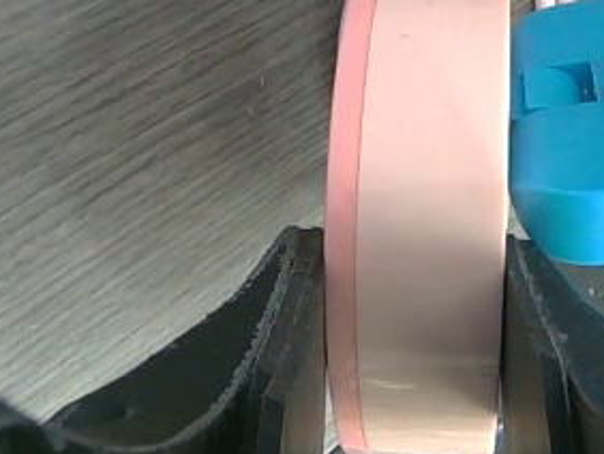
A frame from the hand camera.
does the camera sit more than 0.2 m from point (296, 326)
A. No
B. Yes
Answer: A
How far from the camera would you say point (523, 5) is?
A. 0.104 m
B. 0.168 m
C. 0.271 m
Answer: C
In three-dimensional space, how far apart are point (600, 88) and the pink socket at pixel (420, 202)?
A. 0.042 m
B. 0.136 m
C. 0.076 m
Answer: A
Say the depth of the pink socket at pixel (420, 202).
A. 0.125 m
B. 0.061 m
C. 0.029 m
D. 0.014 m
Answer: A
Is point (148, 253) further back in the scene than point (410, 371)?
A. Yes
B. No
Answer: A
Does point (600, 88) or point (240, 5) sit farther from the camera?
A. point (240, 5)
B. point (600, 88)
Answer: A
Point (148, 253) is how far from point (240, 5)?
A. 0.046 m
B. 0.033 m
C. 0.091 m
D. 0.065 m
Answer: D
